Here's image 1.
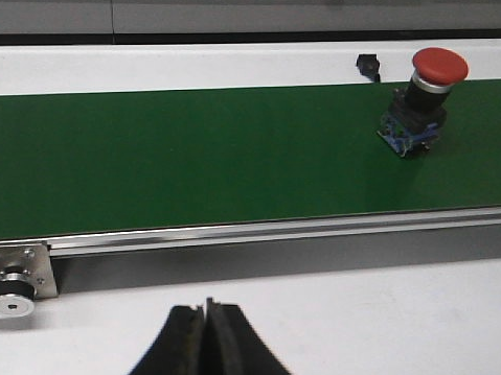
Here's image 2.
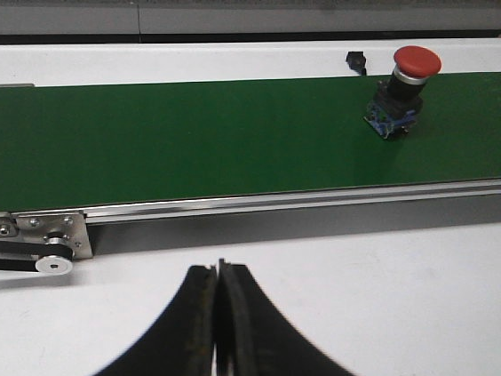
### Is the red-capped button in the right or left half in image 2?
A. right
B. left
A.

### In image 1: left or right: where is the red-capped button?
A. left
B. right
B.

